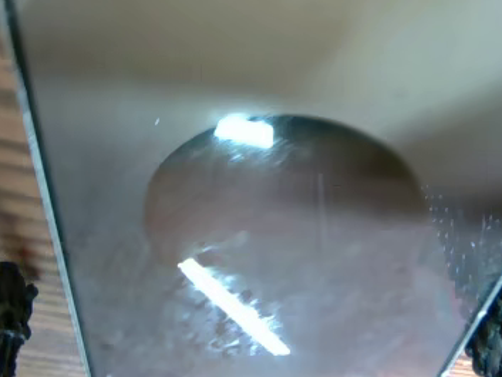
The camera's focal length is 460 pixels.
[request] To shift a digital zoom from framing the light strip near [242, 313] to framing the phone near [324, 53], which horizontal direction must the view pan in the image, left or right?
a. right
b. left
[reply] a
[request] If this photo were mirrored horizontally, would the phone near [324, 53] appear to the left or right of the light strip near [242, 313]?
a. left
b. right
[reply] a
